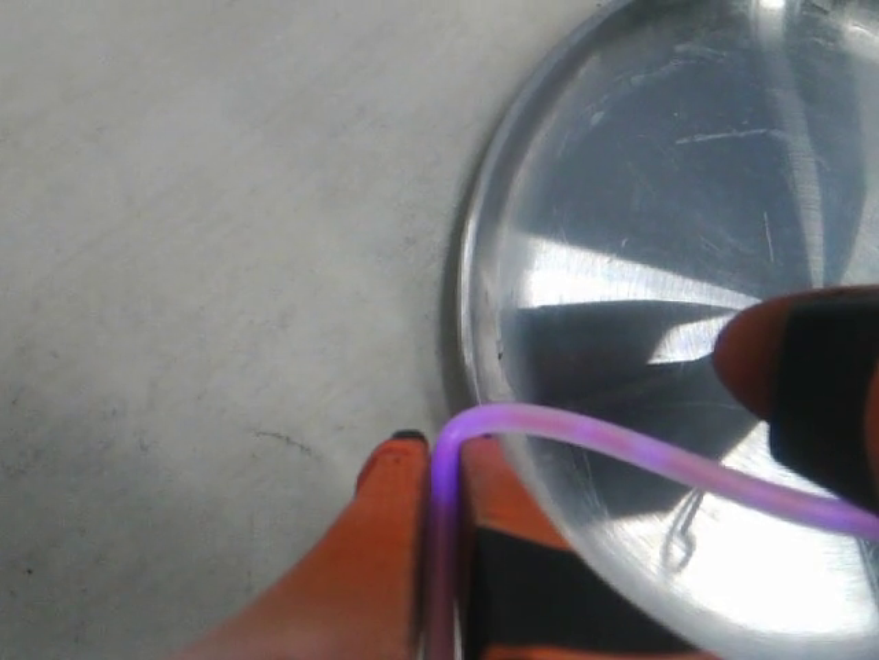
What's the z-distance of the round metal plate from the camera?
I'd estimate 242 millimeters.
